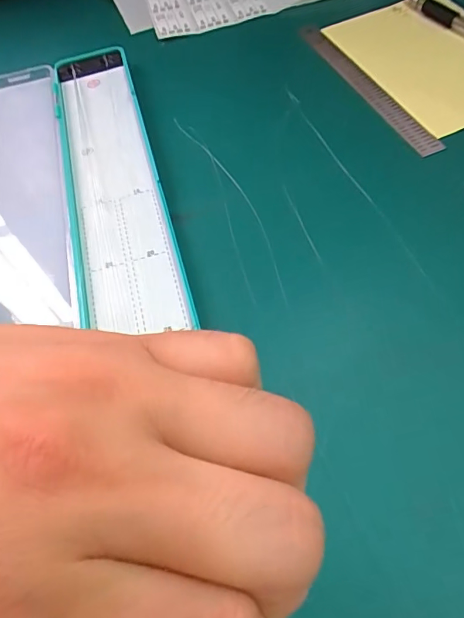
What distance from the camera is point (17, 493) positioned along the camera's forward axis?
7.5 cm

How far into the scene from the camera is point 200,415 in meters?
0.10

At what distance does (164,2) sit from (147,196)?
0.24 m

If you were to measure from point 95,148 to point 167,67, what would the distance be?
106mm

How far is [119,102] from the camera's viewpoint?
1.056 ft

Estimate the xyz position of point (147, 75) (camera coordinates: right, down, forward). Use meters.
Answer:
(-0.066, -0.182, 0.347)

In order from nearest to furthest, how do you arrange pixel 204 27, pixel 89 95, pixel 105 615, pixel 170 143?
1. pixel 105 615
2. pixel 170 143
3. pixel 89 95
4. pixel 204 27

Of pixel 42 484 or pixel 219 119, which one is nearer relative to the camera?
pixel 42 484

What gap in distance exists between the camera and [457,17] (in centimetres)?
32.4

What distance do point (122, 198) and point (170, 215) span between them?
0.106 feet

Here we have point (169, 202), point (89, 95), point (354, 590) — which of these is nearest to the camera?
point (354, 590)

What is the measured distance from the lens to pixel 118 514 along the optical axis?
0.256ft

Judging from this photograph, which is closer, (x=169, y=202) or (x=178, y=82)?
(x=169, y=202)

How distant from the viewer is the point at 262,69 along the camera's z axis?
33.5 cm

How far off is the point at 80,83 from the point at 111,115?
5.0 cm

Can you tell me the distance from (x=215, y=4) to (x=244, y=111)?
0.481ft

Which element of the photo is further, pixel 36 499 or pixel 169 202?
pixel 169 202

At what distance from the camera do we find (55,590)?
0.229 ft

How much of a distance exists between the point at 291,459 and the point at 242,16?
396mm

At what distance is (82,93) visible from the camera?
1.082ft

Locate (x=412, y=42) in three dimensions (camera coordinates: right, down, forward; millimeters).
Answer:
(134, -199, 331)

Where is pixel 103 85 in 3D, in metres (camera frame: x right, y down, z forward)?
(-0.097, -0.168, 0.335)

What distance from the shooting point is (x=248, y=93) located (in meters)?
0.32
